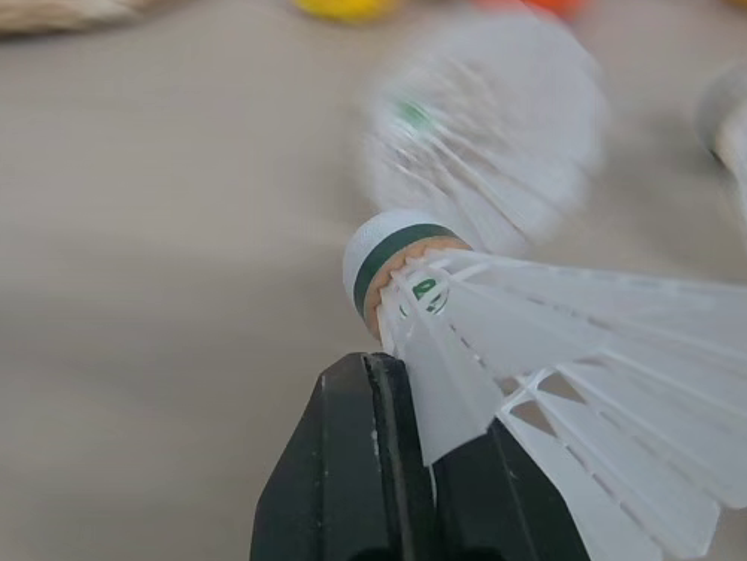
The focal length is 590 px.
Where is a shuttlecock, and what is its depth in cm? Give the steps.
Pixel: (485, 126)
Opposite edges: (383, 78), (596, 163)
Size in pixels = sqrt((596 - 383)**2 + (163 - 78)**2) = 229 px
Physical size ~ 7.2 cm
Distance from the camera = focal length * physical size / size in pixels = 590 * 7.2 / 229 = 18.6 cm
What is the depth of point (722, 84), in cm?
20.8
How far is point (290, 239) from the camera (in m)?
0.182
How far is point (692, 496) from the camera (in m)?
0.094
